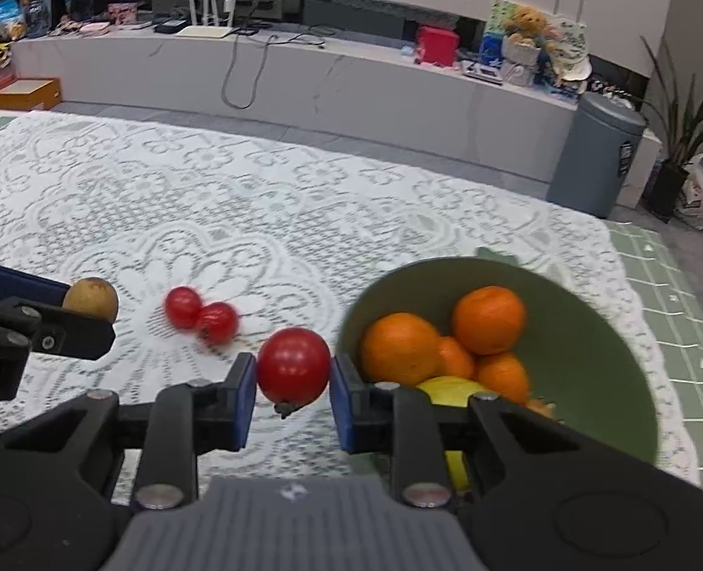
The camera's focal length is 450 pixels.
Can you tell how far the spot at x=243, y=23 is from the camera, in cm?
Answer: Approximately 155.7 cm
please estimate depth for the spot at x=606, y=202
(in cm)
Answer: Approximately 134.9 cm
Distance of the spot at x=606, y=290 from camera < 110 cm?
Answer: Yes
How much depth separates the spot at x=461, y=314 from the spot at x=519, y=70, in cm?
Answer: Approximately 117.0 cm
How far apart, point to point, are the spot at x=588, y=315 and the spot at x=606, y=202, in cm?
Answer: Approximately 131.5 cm
